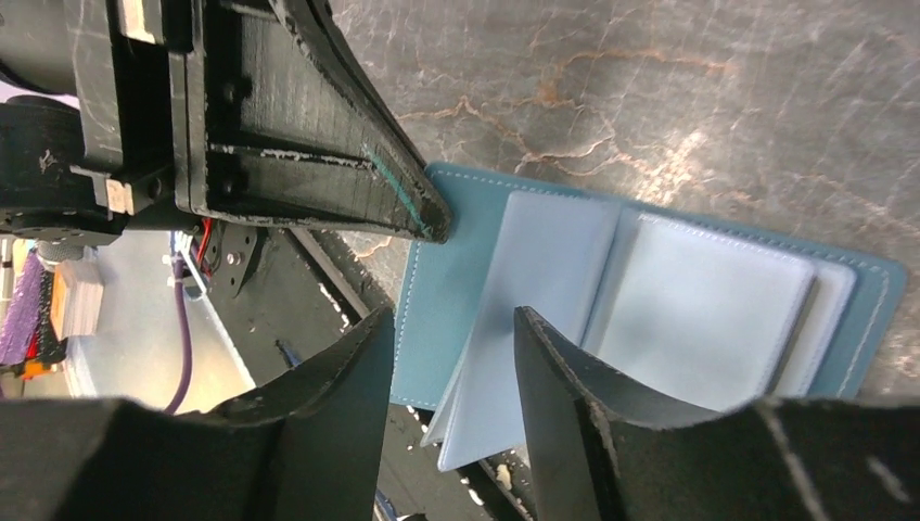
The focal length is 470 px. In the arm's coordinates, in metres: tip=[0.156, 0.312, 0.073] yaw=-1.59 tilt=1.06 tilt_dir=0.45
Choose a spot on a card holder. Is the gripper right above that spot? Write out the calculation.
Card holder: at (456, 282)
Where the gripper would land: (493, 310)
Offset right in the image ~ -0.016 m
Offset up in the image ~ 0.010 m
Image right, in the arm's axes = (cos(yaw), sin(yaw)) = (cos(-1.59), sin(-1.59)) = (-0.019, -1.000)
Image up, in the arm's axes = (-sin(yaw), cos(yaw)) = (1.000, -0.019)
Move = offset right * image right + offset up * image up = -0.016 * (-0.019, -1.000) + 0.010 * (1.000, -0.019) = (0.010, 0.016) m
New position = tip + move = (0.156, 0.312) + (0.010, 0.016) = (0.166, 0.328) m
Distance to move = sqrt(0.010**2 + 0.016**2) = 0.019 m
Lined up (within 0.02 m)? 0.019 < 0.02, so yes
